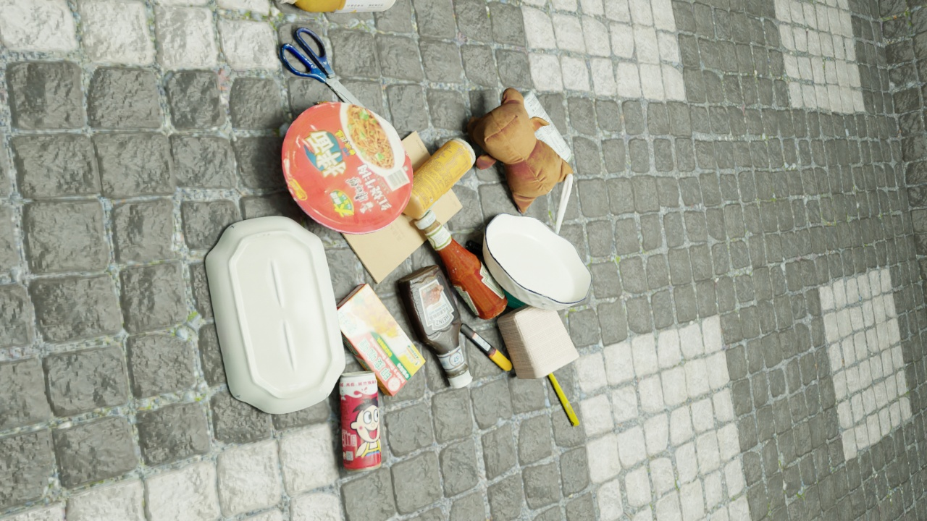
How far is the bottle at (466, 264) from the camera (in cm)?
106.8
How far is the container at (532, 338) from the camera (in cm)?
112.2
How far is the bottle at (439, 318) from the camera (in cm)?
104.3
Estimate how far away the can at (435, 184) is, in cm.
104.1
